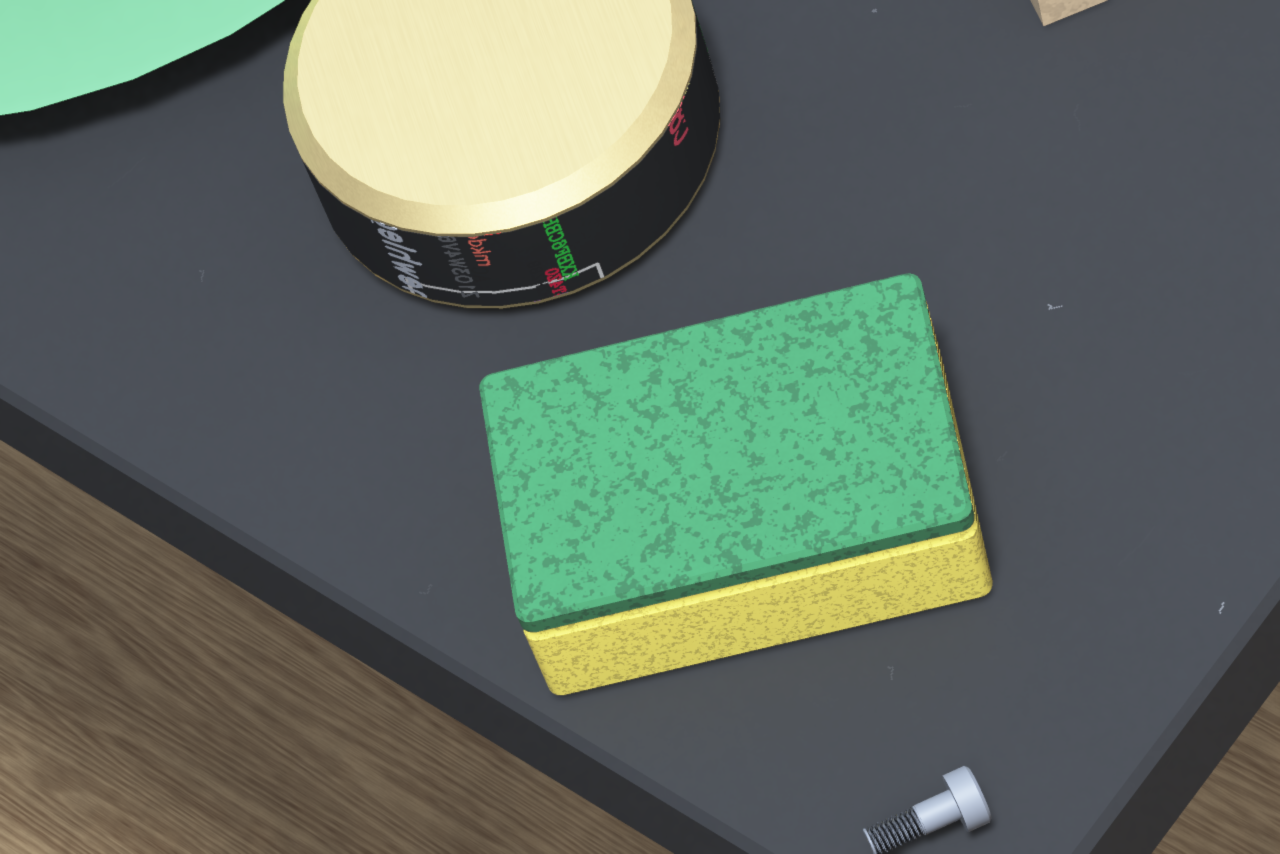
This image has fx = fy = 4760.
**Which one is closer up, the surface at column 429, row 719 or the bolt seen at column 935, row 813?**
bolt seen at column 935, row 813

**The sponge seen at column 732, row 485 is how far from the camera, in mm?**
889

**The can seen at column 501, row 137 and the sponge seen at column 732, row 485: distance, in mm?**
95

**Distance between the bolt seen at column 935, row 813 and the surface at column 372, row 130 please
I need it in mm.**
184

